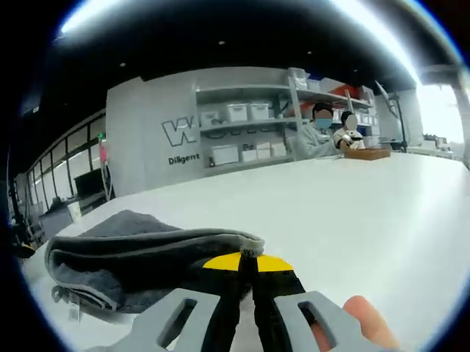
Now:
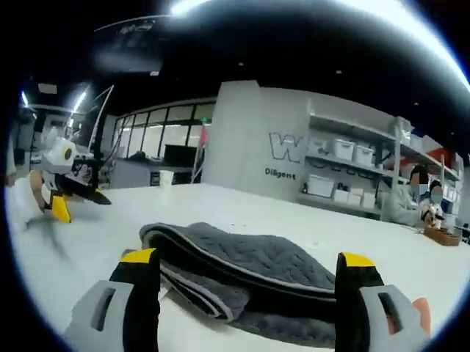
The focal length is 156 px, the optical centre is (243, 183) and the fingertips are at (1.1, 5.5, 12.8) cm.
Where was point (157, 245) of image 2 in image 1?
[60, 264]
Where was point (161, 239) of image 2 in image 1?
[58, 257]
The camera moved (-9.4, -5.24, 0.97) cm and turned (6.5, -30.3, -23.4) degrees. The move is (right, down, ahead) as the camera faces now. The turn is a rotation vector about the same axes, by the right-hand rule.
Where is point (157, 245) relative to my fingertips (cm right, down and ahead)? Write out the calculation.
Same point in image 1: (60, 264)
Lens distortion: too large to triangulate
Depth: about 16.4 cm
Right of the camera: about -10.9 cm
Down from the camera: about 8.0 cm
From the fingertips = (right, down, depth) - fingertips = (-10.9, 8.0, 16.4) - (1.1, 5.5, 12.8) = (-12.0, 2.5, 3.6) cm
Between the fingers? no
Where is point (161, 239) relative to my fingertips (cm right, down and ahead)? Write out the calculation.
Same point in image 1: (58, 257)
Lens distortion: too large to triangulate
Depth: about 16.3 cm
Right of the camera: about -10.0 cm
Down from the camera: about 6.9 cm
From the fingertips = (right, down, depth) - fingertips = (-10.0, 6.9, 16.3) - (1.1, 5.5, 12.8) = (-11.1, 1.4, 3.5) cm
Between the fingers? no
